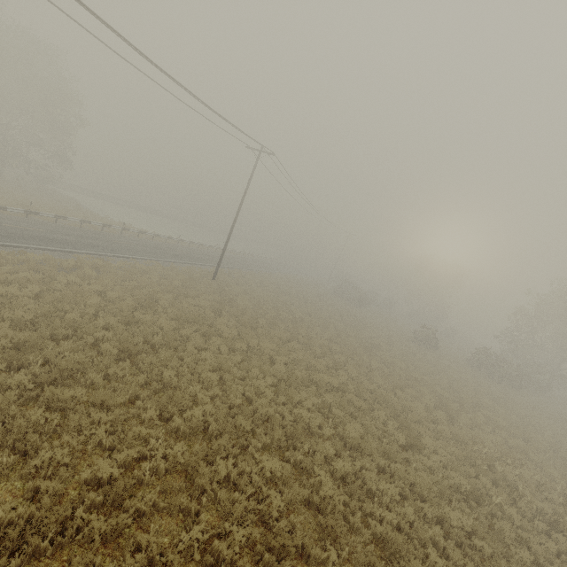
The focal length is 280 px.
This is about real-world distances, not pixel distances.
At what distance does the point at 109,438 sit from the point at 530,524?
13168 millimetres

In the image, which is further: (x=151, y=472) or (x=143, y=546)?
(x=151, y=472)

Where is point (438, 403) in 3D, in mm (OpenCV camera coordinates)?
(9375, 7238, 17094)

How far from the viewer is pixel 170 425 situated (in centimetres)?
797

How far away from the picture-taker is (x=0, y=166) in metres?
31.8

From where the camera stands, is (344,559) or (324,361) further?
(324,361)

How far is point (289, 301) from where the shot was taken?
28875 millimetres

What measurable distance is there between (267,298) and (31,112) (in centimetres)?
3399

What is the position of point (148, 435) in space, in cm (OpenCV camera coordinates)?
(-347, 390, 729)

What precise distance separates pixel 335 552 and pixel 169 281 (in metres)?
18.0

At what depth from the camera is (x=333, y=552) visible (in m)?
6.46

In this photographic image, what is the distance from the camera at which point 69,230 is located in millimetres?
22656

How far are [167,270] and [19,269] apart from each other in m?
10.2

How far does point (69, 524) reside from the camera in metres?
5.13

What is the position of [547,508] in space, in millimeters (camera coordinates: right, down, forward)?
(9740, 8299, 10477)

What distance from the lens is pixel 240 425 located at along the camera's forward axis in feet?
30.3

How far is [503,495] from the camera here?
389 inches

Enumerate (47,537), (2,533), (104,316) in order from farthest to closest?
(104,316) → (47,537) → (2,533)

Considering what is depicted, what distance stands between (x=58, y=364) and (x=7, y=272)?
805 cm

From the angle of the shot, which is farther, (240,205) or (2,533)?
(240,205)

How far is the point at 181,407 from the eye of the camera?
8586 mm

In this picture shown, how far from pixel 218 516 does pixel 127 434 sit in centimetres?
308

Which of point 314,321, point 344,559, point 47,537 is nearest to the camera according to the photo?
point 47,537
